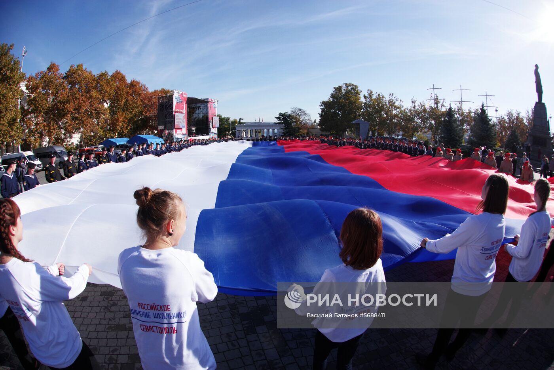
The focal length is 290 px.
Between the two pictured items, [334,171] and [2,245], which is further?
[334,171]

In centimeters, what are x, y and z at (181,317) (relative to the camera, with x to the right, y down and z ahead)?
(-46, 64, 140)

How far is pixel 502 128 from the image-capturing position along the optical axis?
3662 cm

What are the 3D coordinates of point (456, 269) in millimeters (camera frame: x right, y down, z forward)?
(1431, 671, 2328)

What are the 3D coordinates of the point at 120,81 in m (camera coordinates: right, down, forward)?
(-16.98, -11.21, 31.75)

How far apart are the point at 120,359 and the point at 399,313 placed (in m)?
3.15

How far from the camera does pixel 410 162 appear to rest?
8211mm

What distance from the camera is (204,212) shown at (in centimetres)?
378

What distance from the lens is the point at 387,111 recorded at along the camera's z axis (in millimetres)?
38906

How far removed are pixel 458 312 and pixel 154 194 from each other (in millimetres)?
2431

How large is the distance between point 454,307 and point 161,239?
2.30 metres

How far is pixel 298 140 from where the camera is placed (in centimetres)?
2362

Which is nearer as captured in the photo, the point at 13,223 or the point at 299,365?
the point at 13,223

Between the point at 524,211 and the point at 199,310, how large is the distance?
5023 mm

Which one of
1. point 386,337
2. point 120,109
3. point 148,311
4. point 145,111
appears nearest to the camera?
point 148,311

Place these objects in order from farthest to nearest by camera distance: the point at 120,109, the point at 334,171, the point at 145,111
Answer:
the point at 145,111
the point at 120,109
the point at 334,171

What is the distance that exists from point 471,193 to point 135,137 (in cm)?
2835

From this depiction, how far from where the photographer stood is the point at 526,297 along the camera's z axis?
355cm

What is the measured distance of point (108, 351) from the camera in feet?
9.73

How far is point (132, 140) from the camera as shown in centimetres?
2781

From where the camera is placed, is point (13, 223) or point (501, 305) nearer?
point (13, 223)

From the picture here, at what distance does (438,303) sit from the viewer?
3.93 m

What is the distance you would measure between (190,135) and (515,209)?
46.3 metres
